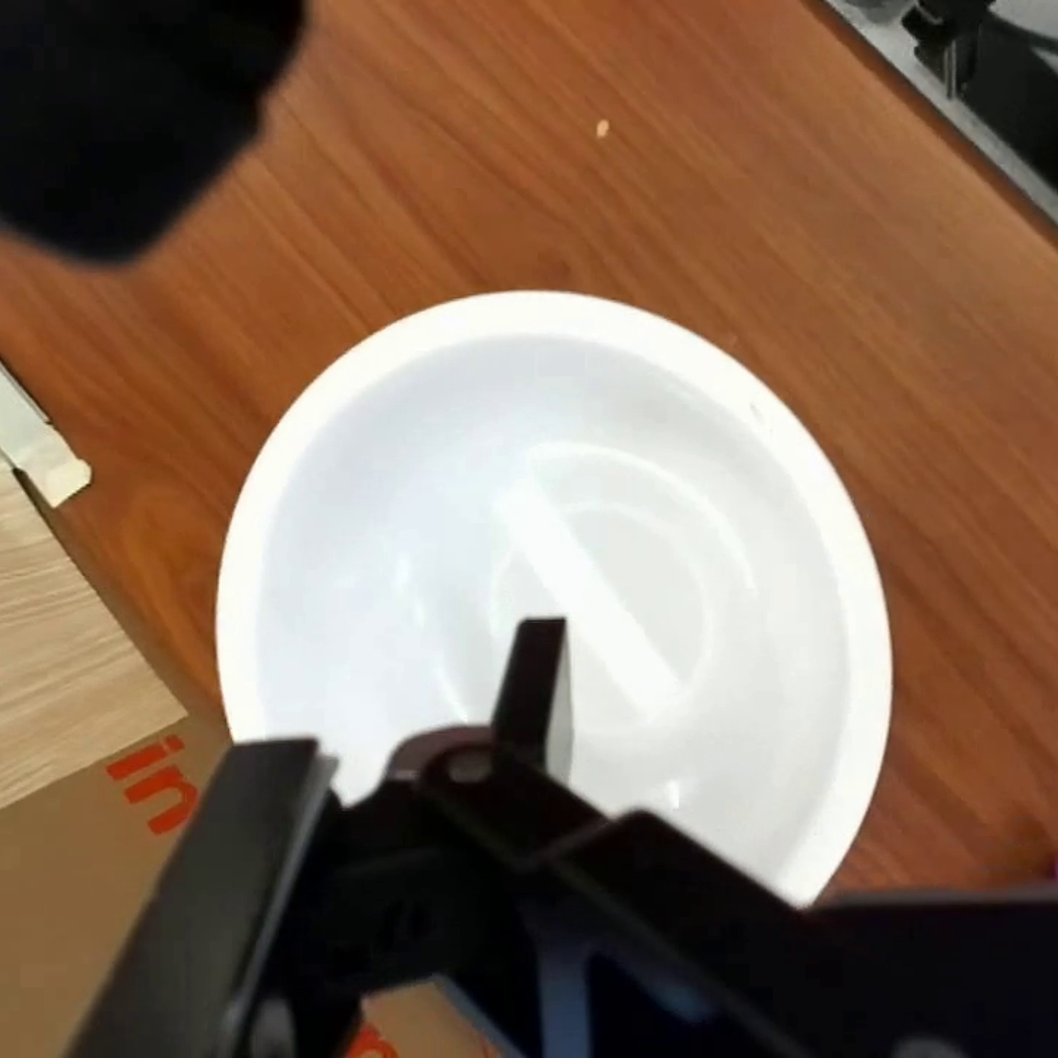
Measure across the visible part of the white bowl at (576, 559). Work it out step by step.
Physical size: about 20.4 cm
Edge pixels: (239, 497), (889, 642)
Size in pixels = sqrt((889 - 239)^2 + (642 - 497)^2) = 666 px
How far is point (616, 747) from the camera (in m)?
0.377
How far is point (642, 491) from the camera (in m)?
0.369
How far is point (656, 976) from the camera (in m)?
0.082
